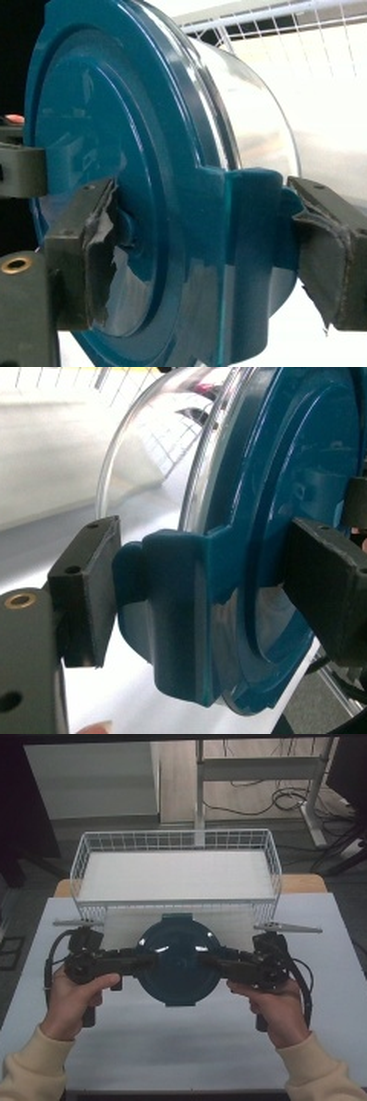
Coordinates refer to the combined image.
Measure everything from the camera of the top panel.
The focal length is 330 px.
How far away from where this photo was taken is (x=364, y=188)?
287 millimetres

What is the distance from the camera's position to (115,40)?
0.300 ft

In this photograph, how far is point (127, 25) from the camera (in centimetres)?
8.5

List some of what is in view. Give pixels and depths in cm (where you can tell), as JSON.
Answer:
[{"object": "clear bowl", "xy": [254, 107]}, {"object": "lid", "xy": [101, 115], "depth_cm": 10.2}]

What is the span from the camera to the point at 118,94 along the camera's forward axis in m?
0.09

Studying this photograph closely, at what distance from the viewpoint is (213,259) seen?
7.2 cm

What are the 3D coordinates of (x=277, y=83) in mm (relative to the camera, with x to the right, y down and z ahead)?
(122, -131, 437)

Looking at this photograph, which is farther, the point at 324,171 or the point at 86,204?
the point at 324,171

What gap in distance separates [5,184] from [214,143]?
0.13 meters

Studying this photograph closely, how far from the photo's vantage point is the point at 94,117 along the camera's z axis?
10.8 cm

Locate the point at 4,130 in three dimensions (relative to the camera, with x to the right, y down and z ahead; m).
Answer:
(-0.116, -0.034, 0.209)

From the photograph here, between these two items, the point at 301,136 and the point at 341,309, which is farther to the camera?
the point at 301,136

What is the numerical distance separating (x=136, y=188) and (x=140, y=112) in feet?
0.07

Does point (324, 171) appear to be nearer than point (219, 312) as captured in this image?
No

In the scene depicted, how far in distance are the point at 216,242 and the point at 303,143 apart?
1.021 feet

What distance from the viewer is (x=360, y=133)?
0.32m

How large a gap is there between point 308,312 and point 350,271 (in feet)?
0.72

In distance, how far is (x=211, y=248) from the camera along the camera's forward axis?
2.82 inches
